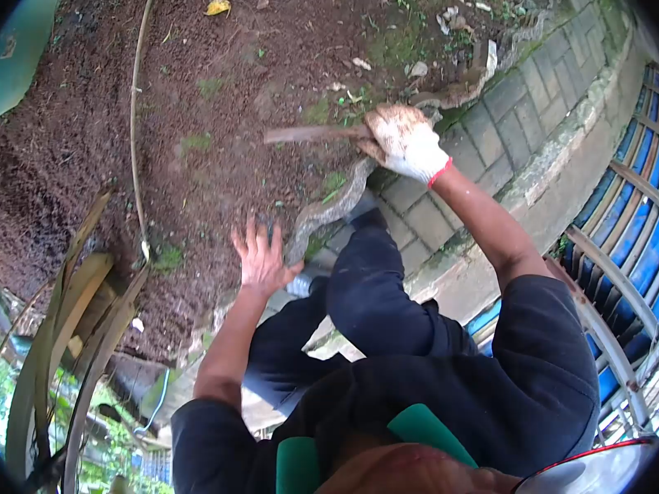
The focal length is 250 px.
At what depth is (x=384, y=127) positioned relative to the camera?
0.330 meters

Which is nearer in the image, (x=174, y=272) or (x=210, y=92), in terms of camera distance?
(x=210, y=92)

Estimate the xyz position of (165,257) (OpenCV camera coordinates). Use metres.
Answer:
(-0.374, 0.026, 0.492)

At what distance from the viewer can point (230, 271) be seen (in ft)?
1.885

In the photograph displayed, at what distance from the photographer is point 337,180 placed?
474 mm

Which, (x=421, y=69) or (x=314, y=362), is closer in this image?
(x=421, y=69)

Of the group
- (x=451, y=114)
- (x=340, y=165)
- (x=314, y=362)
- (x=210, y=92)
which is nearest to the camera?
(x=210, y=92)

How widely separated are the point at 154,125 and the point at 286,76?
0.267 metres

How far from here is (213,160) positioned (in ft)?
1.380

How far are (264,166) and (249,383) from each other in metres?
0.417

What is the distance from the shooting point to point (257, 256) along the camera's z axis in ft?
1.478

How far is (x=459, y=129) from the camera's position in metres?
0.588

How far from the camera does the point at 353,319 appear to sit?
301 millimetres

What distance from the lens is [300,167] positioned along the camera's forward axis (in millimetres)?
462

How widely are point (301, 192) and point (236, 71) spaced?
0.266 meters

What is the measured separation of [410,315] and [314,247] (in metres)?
0.492

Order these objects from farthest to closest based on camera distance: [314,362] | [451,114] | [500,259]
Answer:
[451,114] → [314,362] → [500,259]

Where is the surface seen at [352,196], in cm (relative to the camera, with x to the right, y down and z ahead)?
(4.0, -8.9, 44.0)

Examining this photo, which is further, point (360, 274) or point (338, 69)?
point (338, 69)

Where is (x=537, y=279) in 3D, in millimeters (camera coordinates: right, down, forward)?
(229, 37, 207)

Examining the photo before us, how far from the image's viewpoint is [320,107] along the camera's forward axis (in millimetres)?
394

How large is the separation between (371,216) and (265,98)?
1.364 ft

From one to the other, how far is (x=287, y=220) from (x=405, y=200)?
14.53 inches
